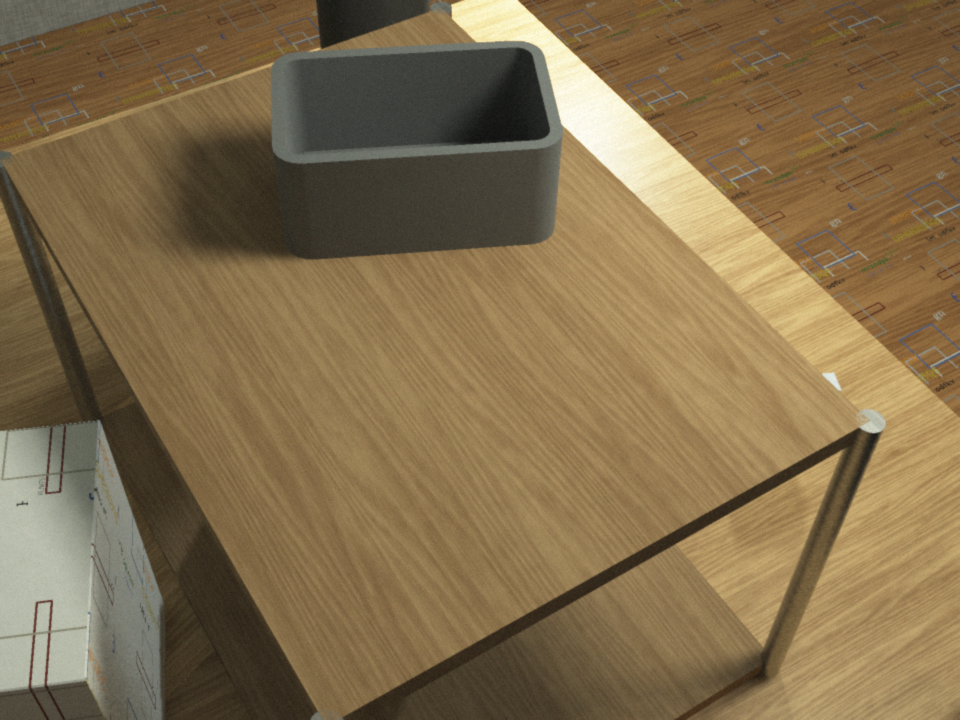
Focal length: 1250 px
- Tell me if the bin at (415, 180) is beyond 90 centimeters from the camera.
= no
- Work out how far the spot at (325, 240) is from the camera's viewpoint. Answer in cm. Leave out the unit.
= 67.7
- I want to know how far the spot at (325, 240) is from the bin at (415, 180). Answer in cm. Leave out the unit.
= 6.3
